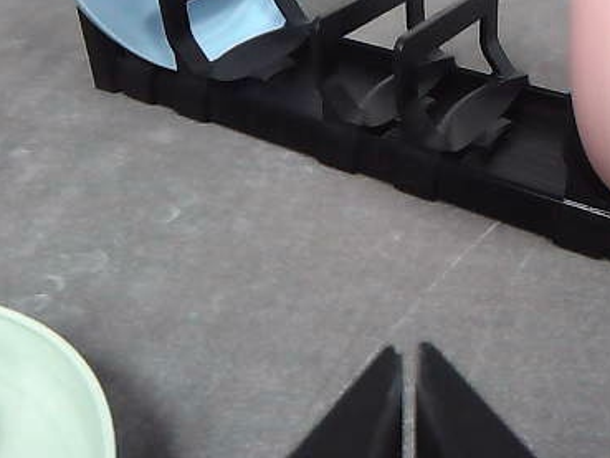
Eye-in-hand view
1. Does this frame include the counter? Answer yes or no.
Yes
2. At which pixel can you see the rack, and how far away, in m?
(524, 187), 0.33 m
